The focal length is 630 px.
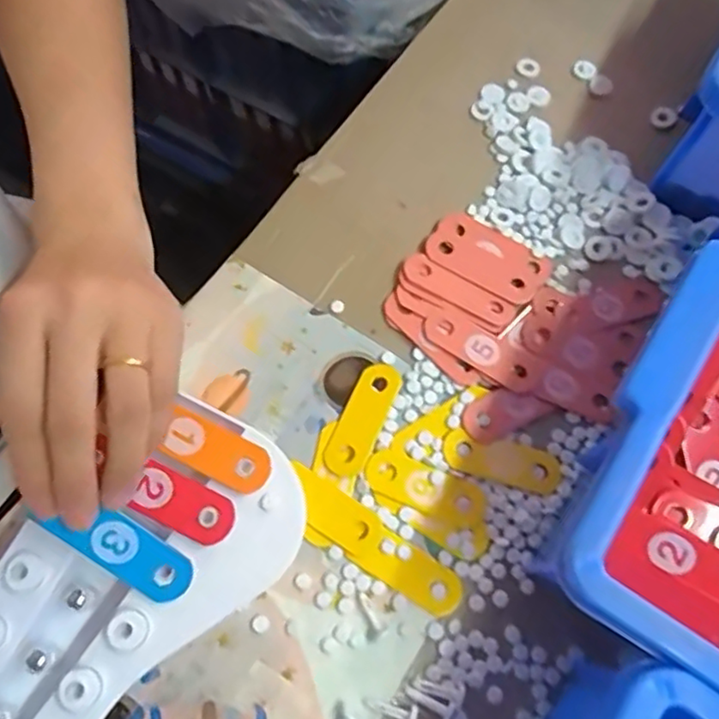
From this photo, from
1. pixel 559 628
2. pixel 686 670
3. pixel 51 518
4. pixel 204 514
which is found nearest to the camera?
pixel 686 670

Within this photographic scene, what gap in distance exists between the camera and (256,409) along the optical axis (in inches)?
13.39

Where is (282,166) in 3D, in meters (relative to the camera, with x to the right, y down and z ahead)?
(-0.084, -0.211, 0.685)

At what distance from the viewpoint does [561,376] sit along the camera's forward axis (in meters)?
0.350

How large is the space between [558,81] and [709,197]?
0.440 ft

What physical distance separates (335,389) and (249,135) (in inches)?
17.23

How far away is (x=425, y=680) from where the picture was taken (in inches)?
11.70

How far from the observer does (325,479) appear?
32.3 cm

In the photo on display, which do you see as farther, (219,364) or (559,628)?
(219,364)

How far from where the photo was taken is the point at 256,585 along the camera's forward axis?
284 mm

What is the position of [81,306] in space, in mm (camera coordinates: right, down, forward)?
(-105, -20, 237)

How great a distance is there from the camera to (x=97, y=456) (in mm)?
237

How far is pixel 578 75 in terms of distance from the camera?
17.05 inches

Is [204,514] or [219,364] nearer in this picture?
[204,514]

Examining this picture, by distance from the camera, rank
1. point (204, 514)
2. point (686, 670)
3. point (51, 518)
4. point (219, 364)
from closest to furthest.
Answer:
point (686, 670), point (51, 518), point (204, 514), point (219, 364)

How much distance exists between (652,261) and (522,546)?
0.189 meters

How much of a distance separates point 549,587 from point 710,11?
16.71 inches

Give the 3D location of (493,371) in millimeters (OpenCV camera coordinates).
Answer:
(74, 6, 344)

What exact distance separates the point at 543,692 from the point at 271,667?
0.428 feet

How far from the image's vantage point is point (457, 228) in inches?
14.88

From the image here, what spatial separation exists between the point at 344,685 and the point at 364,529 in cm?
7.1

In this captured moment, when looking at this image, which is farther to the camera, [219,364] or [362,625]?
[219,364]

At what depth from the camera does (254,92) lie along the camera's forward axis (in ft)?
1.904
